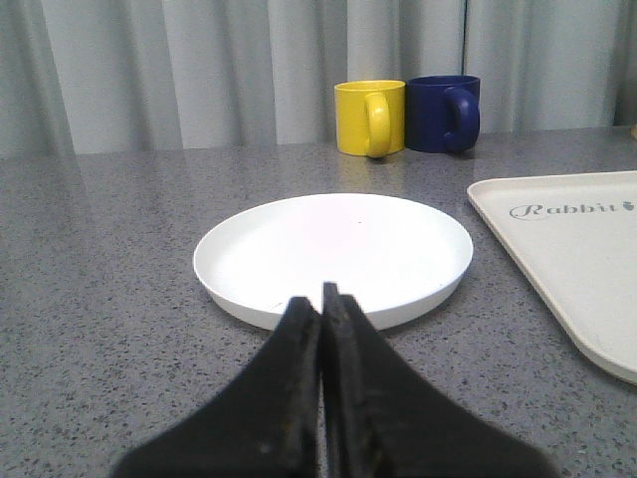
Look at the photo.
Query: Please tell me whether the point at (x=204, y=140) or the point at (x=576, y=450) is farther from the camera.
Result: Out of the point at (x=204, y=140) and the point at (x=576, y=450), the one further from the camera is the point at (x=204, y=140).
Query: Am I right that the point at (x=27, y=31) is closer to the camera than the point at (x=618, y=254), or not?
Result: no
Query: Find the depth of the point at (x=125, y=216). Use inches.
Result: By my estimate, the point at (x=125, y=216) is 18.0in from the camera.
Query: For this image, determine the depth of the point at (x=54, y=100). Use inches.
Result: The point at (x=54, y=100) has a depth from the camera of 26.5in.
Query: How much distance separates the camera from the point at (x=300, y=103), in inches?
Result: The image puts the point at (x=300, y=103) at a depth of 26.2in.
Query: Please determine how far apart the point at (x=618, y=254) and the point at (x=576, y=450) are. Use inches.
Result: In the real scene, the point at (x=618, y=254) and the point at (x=576, y=450) are separated by 7.0in, point to point.
